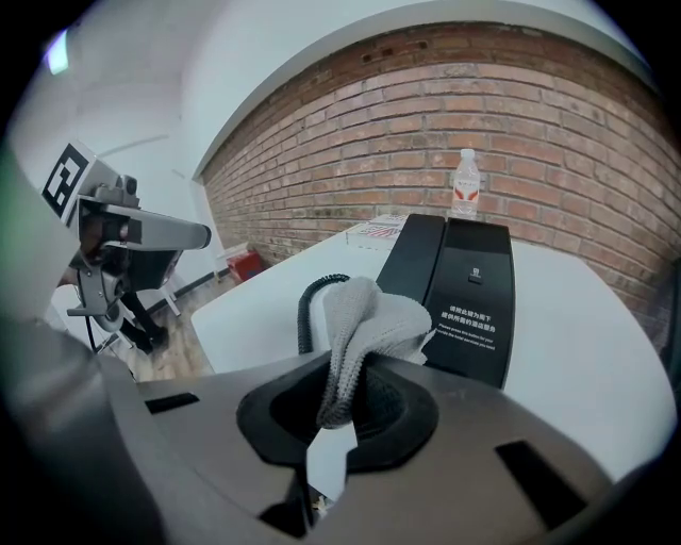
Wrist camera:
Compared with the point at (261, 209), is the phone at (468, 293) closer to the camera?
yes
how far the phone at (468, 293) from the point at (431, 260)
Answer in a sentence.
As the crow flies, the phone at (468, 293) to the point at (431, 260) is 4.6cm.
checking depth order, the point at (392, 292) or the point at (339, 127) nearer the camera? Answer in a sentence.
When the point at (392, 292) and the point at (339, 127) are compared by distance to the camera, the closer is the point at (392, 292).
